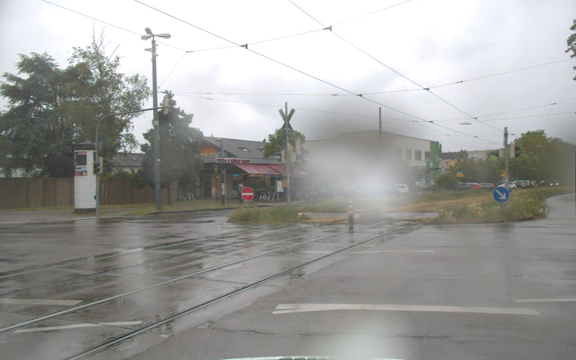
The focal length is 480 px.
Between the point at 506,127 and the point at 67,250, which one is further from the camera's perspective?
the point at 506,127

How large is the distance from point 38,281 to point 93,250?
3579mm

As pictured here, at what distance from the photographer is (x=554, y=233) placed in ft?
42.7

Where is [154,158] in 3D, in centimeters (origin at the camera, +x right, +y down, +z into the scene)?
(-1074, -136, 3773)

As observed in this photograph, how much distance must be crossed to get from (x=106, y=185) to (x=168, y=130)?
6557 millimetres

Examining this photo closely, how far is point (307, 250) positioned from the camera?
36.4ft

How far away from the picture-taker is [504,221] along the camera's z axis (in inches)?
656

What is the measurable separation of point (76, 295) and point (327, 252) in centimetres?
540

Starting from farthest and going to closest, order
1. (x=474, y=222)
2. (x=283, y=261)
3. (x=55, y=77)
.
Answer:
(x=55, y=77)
(x=474, y=222)
(x=283, y=261)

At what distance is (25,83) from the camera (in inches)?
2354

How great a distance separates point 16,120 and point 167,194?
28.9 metres

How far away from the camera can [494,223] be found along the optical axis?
17.2 meters

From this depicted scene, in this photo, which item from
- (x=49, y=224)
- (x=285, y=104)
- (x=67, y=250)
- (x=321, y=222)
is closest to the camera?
(x=67, y=250)

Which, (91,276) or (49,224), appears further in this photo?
(49,224)

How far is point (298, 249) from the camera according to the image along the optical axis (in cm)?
1129

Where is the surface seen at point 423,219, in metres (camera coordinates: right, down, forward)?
(5.10, 1.58, 18.89)

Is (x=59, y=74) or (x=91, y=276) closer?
(x=91, y=276)

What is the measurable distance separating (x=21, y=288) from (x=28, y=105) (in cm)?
6218

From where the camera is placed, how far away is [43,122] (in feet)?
195

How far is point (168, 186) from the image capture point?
39637mm

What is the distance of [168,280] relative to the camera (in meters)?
8.03

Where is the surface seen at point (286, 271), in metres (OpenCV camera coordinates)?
(-0.12, 1.59, 8.60)

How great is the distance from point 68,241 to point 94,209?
17946 millimetres
